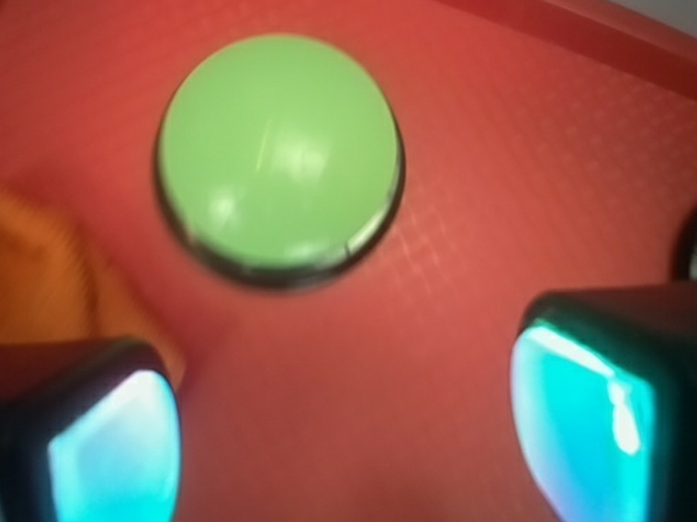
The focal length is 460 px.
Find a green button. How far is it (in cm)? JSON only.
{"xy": [280, 156], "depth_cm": 13.6}
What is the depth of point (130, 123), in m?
0.167
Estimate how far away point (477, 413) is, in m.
0.167
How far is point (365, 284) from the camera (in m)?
0.169
